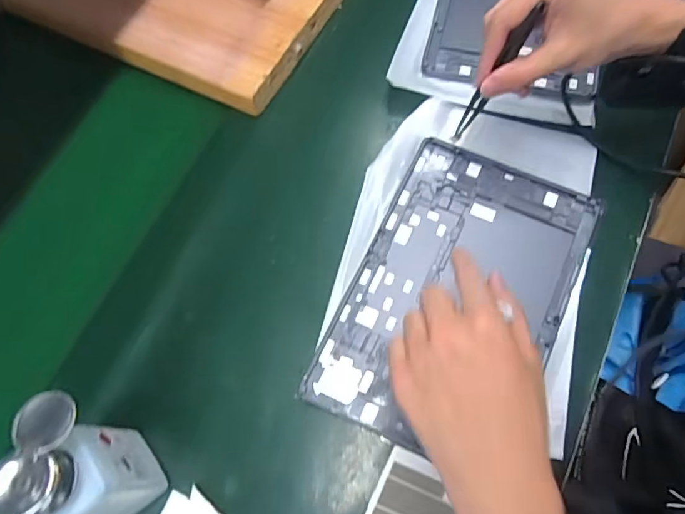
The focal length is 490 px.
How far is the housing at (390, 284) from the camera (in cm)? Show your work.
Edge pixels: (521, 171), (390, 442)
Physical size ≈ 24.7 cm
Size in pixels = √((521 − 390)² + (442 − 171)²) = 301 px
Depth = focal length × physical size ÷ size in pixels = 490 × 24.7 ÷ 301 = 40.2 cm
